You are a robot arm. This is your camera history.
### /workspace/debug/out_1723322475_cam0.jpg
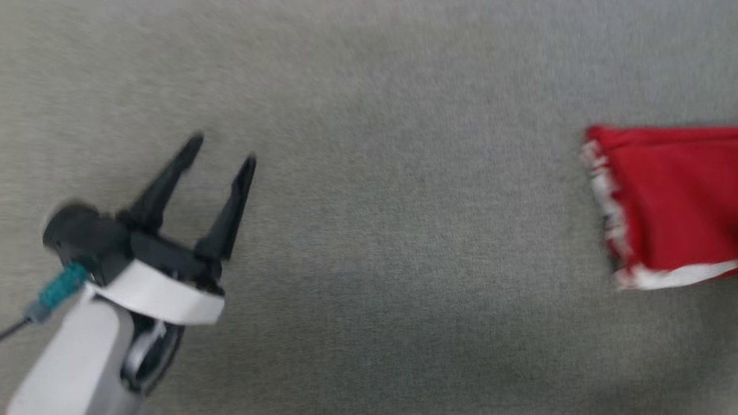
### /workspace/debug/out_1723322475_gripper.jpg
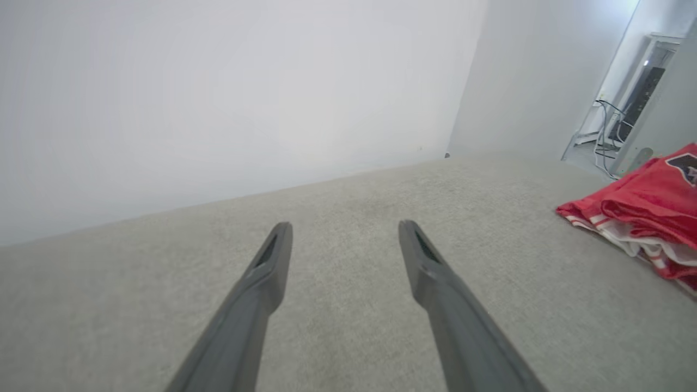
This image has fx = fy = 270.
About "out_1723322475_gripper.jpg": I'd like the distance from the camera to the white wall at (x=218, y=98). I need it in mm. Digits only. 421
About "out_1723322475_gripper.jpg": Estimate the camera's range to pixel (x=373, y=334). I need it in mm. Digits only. 182
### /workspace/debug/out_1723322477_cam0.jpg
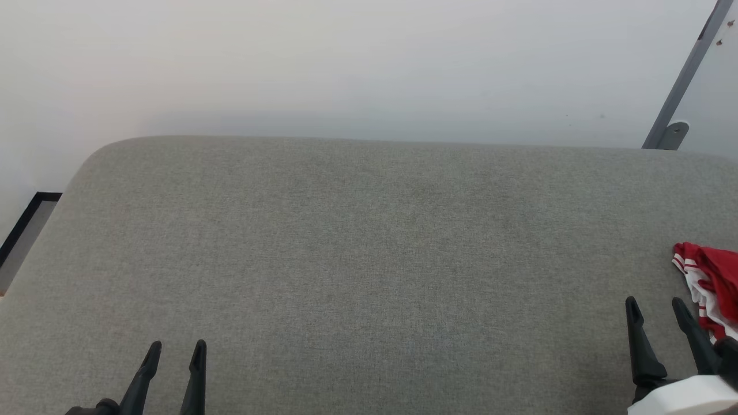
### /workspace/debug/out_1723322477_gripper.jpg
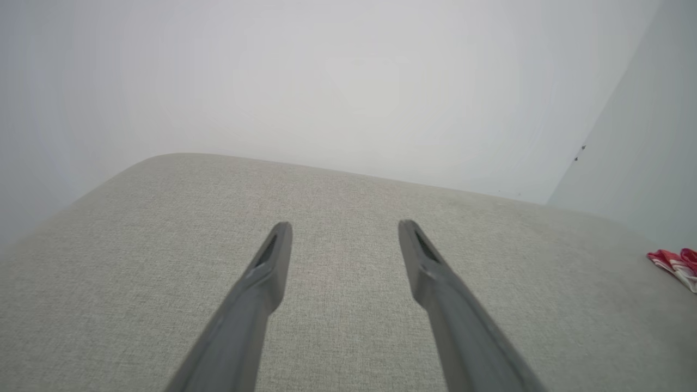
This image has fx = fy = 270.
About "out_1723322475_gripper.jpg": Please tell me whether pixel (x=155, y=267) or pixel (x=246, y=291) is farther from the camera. pixel (x=155, y=267)
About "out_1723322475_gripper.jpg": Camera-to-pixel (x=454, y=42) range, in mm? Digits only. 606
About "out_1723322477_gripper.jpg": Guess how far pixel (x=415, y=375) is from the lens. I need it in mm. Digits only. 216
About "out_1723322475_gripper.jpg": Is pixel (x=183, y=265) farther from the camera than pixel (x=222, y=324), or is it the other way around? pixel (x=183, y=265)
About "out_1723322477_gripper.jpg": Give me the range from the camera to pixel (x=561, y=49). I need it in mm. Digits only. 630
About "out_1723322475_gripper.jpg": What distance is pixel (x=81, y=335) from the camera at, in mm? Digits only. 174
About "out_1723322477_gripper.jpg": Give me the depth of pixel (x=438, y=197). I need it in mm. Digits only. 489
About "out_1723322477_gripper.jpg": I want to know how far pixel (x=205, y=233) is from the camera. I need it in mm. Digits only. 312
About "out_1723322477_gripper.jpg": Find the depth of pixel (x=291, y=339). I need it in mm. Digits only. 221
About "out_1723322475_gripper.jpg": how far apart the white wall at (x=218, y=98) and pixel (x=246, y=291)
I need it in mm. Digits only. 422
